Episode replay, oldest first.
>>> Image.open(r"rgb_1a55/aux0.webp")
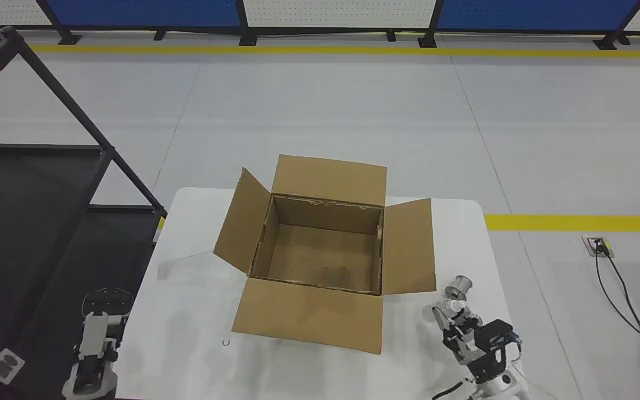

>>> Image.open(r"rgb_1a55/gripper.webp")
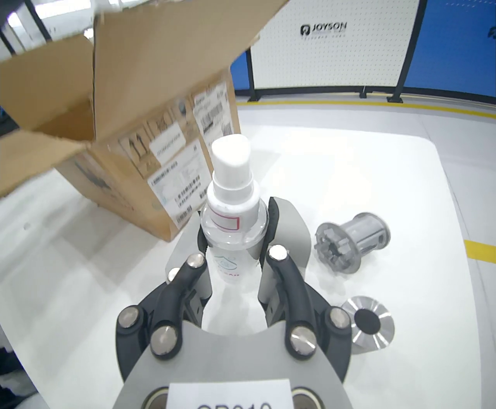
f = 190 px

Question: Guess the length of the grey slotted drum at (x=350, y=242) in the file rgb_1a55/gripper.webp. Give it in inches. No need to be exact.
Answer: 3 inches

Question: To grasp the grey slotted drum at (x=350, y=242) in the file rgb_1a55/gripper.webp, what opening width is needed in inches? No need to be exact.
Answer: 2 inches

